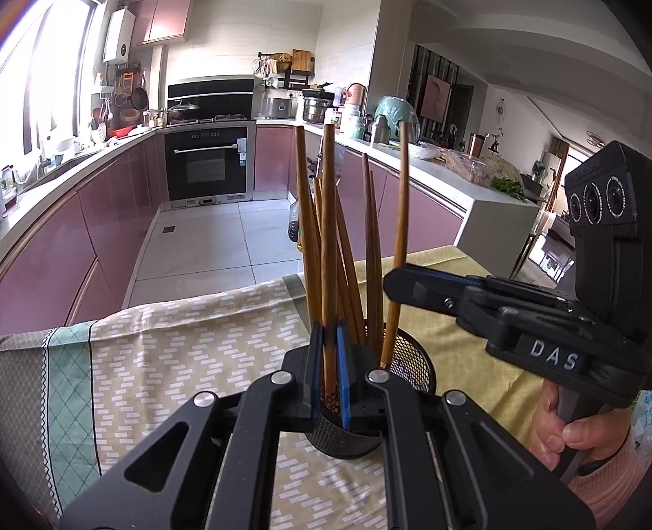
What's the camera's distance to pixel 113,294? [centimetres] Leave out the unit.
87.7

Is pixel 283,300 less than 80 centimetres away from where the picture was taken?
Yep

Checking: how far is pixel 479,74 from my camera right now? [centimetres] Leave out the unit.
277.0

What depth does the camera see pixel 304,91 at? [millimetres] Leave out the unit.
1712

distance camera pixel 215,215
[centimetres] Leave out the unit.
201.3

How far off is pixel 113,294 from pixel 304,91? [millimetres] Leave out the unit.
1971

